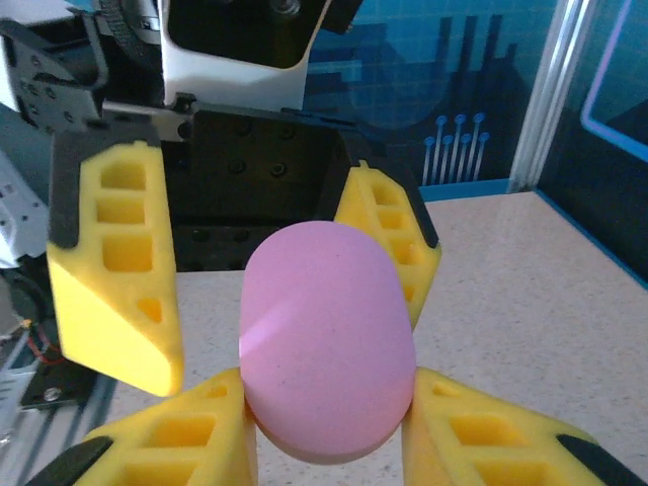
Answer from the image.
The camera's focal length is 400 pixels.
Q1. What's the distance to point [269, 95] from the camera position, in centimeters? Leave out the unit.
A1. 15.2

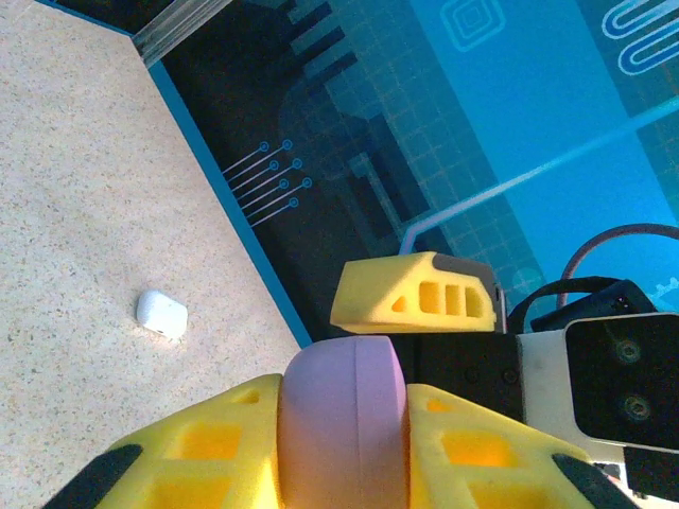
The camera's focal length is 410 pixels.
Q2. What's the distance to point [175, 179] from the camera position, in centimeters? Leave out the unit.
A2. 60.7

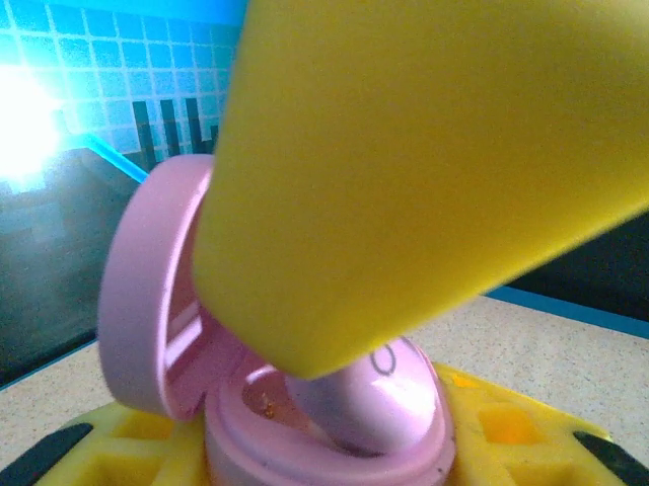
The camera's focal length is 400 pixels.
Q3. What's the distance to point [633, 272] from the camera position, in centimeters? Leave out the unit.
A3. 55.5

